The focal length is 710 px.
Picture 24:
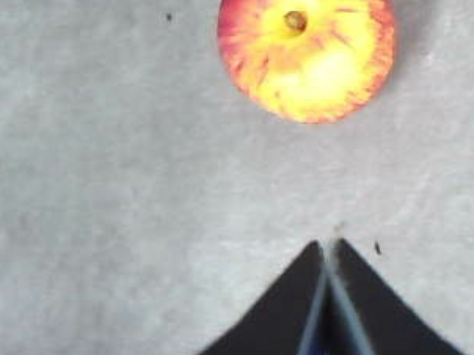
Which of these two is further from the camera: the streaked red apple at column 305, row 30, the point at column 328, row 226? point at column 328, row 226
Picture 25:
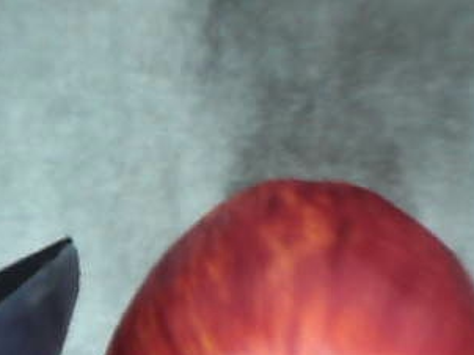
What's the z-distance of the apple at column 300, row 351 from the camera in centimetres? 10.6
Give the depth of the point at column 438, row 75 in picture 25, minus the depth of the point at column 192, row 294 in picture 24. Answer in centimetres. -21.6
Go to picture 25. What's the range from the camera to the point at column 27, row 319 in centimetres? 11.4
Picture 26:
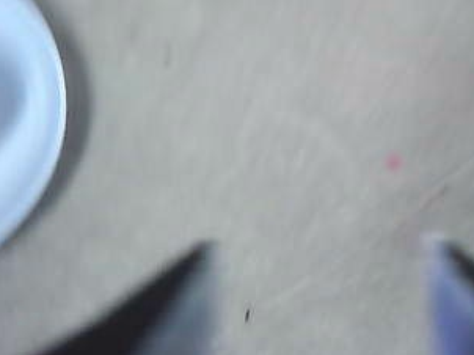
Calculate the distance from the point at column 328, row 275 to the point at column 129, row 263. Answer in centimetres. 11.6
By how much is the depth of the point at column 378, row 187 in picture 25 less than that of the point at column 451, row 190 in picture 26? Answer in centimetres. 28.6
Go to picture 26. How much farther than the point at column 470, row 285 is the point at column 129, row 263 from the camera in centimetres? 31.4
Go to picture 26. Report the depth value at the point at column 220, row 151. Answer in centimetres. 44.1
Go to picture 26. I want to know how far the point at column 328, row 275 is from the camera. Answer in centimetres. 42.8
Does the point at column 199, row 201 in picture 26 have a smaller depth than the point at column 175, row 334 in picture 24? No
